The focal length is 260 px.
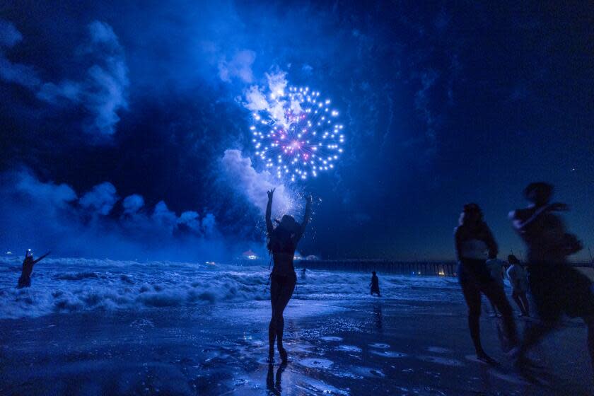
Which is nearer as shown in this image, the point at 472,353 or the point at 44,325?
the point at 472,353

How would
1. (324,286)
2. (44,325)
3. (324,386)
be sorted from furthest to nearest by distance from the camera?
1. (324,286)
2. (44,325)
3. (324,386)

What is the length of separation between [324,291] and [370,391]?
51.2 ft

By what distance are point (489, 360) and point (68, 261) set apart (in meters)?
62.7

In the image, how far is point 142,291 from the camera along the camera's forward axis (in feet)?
38.3

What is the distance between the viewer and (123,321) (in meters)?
6.90

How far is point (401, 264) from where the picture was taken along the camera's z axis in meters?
69.1

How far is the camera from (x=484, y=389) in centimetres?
265

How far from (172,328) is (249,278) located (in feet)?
48.0

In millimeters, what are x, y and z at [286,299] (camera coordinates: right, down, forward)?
(-160, 1484, 3867)

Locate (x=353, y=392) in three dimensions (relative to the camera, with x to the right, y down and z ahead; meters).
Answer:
(0.56, 1.91, 2.59)

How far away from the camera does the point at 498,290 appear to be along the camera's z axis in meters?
3.34

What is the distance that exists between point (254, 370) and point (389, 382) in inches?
61.6

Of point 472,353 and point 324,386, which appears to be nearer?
point 324,386

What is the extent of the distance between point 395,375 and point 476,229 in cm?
224

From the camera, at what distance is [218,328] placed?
603cm

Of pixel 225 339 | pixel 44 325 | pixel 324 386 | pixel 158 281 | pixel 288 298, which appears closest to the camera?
pixel 324 386

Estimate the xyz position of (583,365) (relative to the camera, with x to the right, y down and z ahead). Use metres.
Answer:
(3.75, 2.19, 3.46)

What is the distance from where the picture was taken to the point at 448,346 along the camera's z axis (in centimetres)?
455

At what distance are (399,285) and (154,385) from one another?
28257 millimetres

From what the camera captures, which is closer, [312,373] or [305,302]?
[312,373]

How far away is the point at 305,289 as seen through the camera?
18.8 metres

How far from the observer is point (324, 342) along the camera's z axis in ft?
15.6
